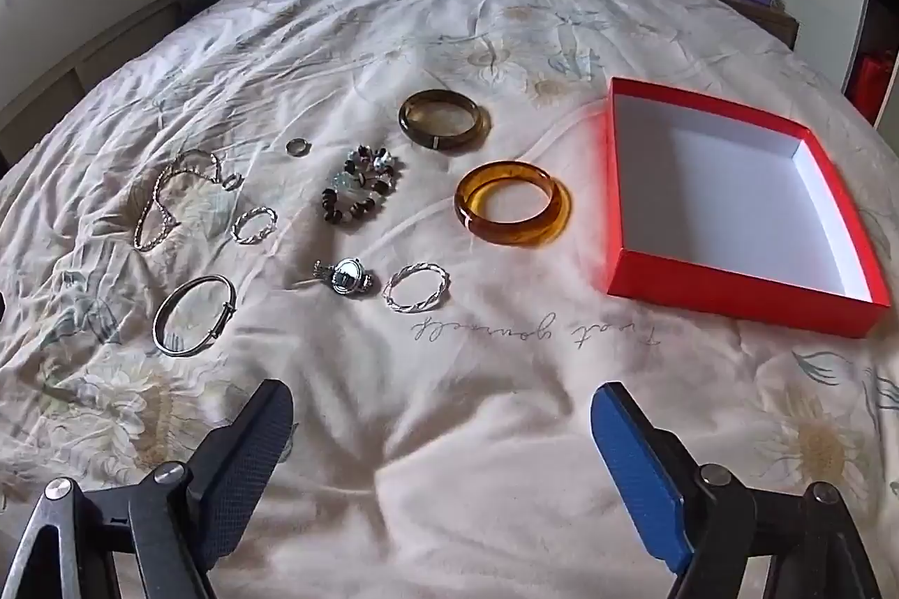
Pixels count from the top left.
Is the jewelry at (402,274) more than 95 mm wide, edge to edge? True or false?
False
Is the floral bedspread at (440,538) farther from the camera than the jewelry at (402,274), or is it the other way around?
The jewelry
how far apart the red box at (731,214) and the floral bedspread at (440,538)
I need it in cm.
29 cm
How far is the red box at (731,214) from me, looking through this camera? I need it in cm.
27 cm
